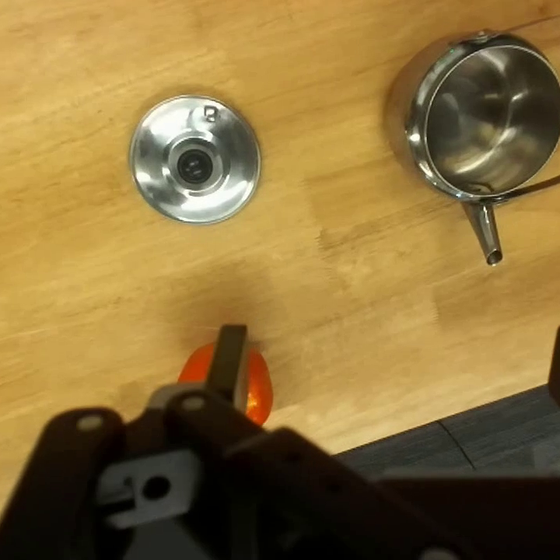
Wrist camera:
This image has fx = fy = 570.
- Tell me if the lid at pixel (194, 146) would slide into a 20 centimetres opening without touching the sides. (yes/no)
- yes
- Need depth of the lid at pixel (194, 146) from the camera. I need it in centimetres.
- 40.9 centimetres
